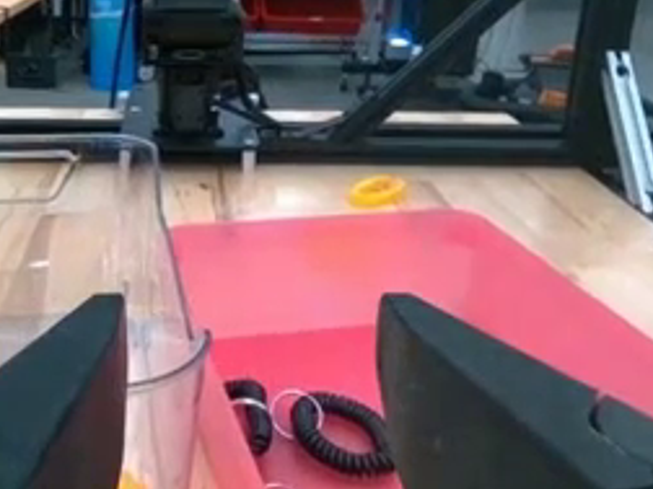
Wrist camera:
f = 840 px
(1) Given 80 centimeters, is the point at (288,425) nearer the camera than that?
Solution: yes
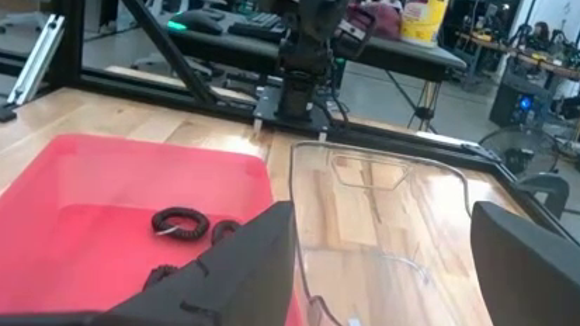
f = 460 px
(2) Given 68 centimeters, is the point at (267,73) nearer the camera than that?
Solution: no
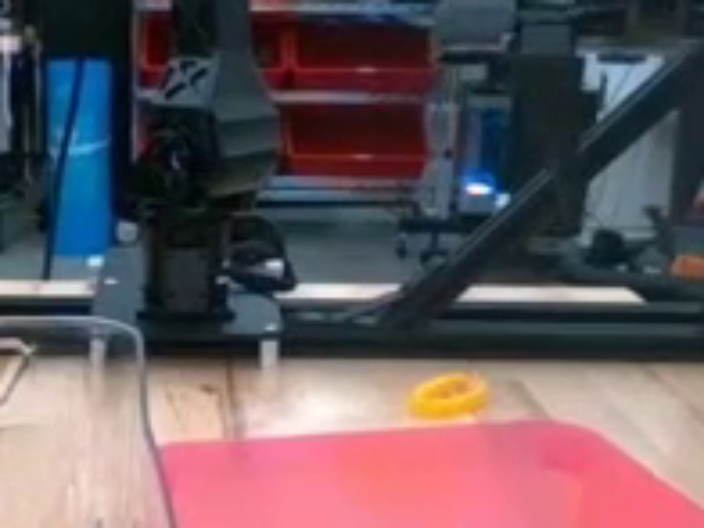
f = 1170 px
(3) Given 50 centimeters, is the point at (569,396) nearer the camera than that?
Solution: no
